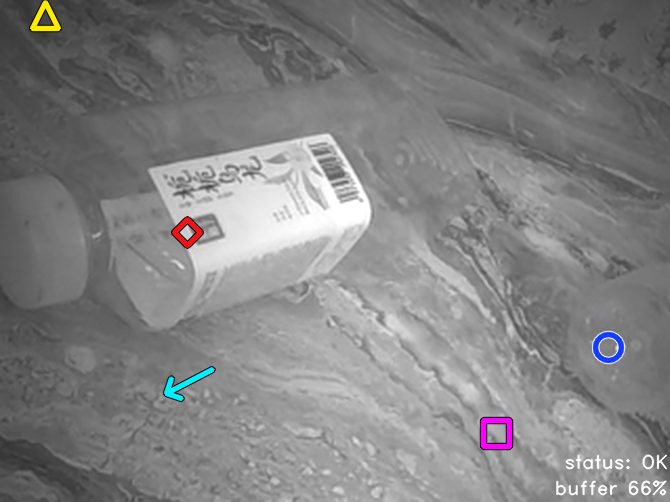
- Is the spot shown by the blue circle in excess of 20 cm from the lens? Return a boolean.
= true
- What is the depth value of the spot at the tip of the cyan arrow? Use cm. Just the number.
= 27.3
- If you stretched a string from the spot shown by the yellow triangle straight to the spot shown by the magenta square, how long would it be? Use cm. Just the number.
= 26.0
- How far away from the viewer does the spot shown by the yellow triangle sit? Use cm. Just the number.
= 35.6
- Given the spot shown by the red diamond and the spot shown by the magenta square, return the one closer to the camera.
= spot shown by the red diamond
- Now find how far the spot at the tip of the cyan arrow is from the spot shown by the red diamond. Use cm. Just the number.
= 5.7
